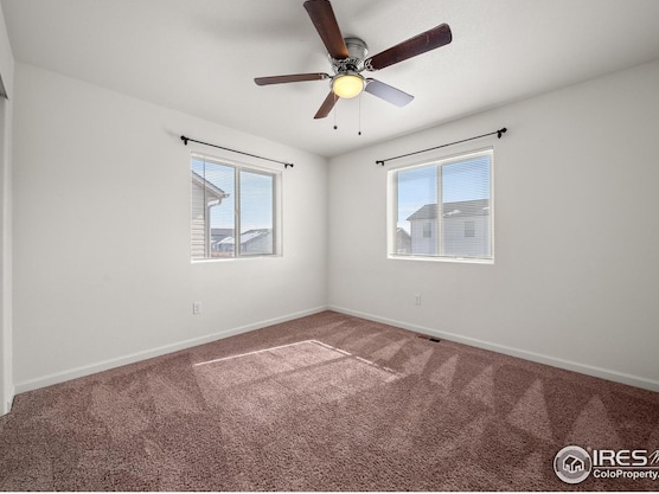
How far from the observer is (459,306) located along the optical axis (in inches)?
130

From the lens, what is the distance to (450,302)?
11.0 feet

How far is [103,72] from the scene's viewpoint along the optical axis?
89.5 inches

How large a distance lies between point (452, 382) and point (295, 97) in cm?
280

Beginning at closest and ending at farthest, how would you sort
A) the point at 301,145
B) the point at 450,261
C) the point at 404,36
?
1. the point at 404,36
2. the point at 450,261
3. the point at 301,145

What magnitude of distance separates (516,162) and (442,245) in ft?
3.67

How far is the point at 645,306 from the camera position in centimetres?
231

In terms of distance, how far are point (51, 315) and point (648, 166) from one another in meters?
4.70

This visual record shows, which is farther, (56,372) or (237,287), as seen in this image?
(237,287)

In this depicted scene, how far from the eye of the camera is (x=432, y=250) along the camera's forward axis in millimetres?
3648

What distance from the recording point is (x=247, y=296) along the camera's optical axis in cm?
359

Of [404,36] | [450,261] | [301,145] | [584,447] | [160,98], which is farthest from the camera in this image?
[301,145]

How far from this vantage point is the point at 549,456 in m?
1.54

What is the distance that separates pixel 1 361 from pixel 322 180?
3.85 metres

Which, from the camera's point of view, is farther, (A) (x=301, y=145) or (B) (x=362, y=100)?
(A) (x=301, y=145)

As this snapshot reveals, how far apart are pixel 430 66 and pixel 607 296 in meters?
2.33

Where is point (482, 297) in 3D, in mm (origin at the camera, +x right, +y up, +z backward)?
(1599, -539, -3129)

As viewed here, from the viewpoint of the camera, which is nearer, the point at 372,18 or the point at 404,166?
the point at 372,18

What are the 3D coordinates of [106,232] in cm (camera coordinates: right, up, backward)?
(-194, 12, -248)

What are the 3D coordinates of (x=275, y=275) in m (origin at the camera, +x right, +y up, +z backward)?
(-0.74, -0.39, -3.94)

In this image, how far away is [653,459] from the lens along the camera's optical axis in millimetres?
1552

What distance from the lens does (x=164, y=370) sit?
2.46m

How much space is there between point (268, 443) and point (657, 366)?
2860mm
